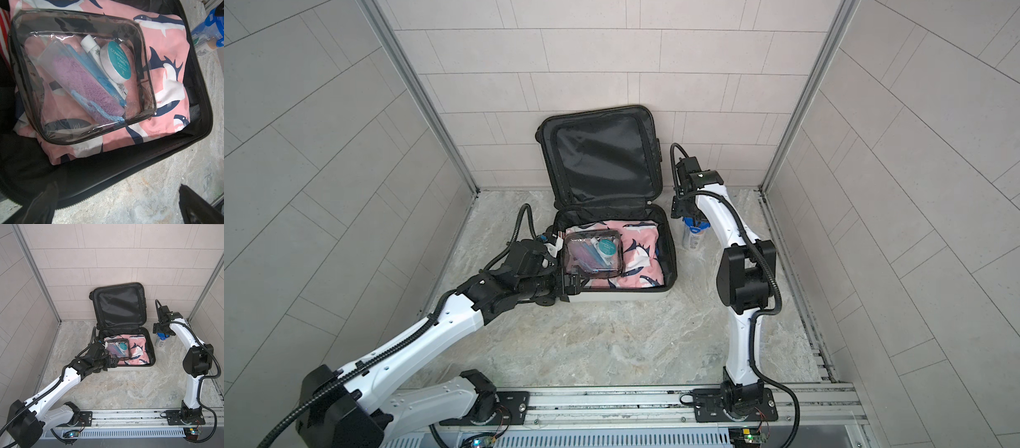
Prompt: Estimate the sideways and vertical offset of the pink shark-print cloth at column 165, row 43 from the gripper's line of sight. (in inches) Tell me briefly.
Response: Roughly 3.5 inches to the right and 3.6 inches up.

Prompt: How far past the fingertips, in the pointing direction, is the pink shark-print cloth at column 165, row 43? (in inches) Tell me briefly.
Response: About 8.2 inches.

